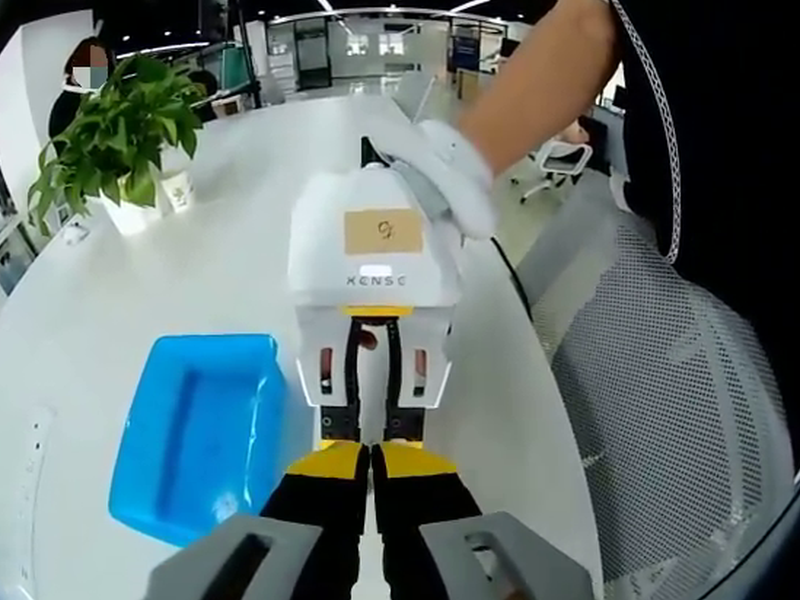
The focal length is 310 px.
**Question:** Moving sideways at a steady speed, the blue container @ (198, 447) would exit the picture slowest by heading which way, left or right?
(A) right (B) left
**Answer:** A

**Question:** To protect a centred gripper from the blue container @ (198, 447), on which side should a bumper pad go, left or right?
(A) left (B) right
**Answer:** A

